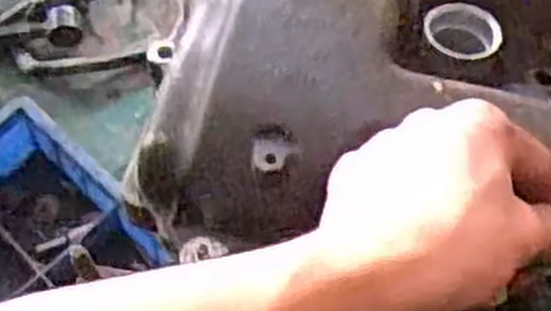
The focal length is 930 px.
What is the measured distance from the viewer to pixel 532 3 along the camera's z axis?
0.447 m

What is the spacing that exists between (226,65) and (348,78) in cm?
5.6

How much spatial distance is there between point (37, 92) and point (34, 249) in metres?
0.201

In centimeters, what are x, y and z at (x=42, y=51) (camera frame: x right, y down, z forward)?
(-28.4, -12.7, 112.3)

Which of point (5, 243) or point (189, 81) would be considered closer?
point (189, 81)

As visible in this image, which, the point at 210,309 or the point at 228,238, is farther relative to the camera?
the point at 228,238

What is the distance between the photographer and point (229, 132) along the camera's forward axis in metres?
0.409

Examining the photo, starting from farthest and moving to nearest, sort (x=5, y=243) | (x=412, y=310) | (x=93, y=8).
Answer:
(x=93, y=8)
(x=5, y=243)
(x=412, y=310)

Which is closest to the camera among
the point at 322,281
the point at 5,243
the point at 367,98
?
the point at 322,281

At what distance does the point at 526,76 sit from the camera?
1.494ft

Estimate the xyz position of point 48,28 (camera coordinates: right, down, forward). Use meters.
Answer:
(-0.278, -0.155, 1.126)

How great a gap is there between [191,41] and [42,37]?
2.404 feet

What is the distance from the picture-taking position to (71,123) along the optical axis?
3.673 ft

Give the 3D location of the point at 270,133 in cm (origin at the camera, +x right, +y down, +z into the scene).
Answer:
(-0.2, -0.9, 40.7)

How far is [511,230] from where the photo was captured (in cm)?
33.7

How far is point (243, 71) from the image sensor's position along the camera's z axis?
0.417 m

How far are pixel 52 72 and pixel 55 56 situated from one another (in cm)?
2.2

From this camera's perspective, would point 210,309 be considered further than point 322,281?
No

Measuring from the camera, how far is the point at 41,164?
1.029m

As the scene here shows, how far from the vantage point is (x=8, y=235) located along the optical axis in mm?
1004

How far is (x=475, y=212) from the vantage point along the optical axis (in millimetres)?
324

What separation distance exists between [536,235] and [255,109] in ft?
0.428

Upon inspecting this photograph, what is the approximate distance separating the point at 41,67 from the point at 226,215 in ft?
2.494
